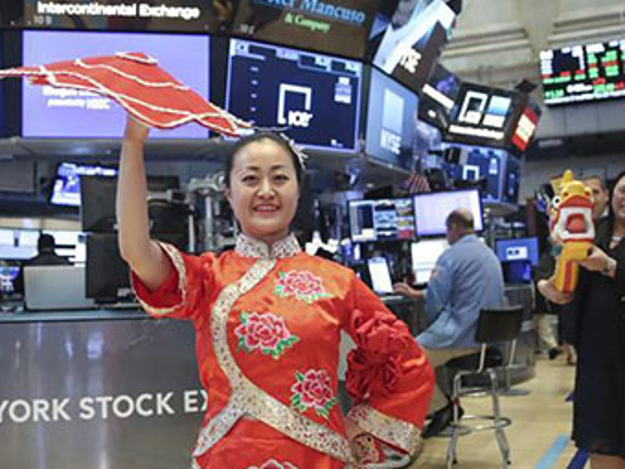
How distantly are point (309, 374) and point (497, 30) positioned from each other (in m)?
15.6

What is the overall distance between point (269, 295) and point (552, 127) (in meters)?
14.7

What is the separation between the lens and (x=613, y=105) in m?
14.8

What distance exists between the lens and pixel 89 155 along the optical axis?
6568 mm

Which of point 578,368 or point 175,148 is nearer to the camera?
point 578,368

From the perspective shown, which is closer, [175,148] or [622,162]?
[175,148]

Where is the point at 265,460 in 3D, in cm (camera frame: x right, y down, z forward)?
(-9, 42, 157)

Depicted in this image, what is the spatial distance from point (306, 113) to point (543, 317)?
21.0ft

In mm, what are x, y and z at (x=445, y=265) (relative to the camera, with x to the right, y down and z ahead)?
(862, 199, 5470)

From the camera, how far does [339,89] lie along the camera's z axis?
21.7 ft

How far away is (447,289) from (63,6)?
324 cm

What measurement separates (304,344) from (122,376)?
2.77 m

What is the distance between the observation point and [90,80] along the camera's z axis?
60.5 inches

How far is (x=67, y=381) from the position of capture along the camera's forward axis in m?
4.08

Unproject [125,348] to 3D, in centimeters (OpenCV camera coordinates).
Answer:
(-94, 57, 417)

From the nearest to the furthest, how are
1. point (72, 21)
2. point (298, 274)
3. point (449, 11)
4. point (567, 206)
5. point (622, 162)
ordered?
1. point (298, 274)
2. point (567, 206)
3. point (72, 21)
4. point (449, 11)
5. point (622, 162)

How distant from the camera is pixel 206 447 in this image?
1.63m

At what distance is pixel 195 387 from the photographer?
4.28m

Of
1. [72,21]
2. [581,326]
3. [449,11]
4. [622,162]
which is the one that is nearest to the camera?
[581,326]

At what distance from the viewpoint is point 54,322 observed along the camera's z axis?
4108 mm

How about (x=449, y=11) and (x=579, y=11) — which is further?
(x=579, y=11)

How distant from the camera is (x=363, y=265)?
824 cm

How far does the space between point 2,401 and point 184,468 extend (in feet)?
3.12
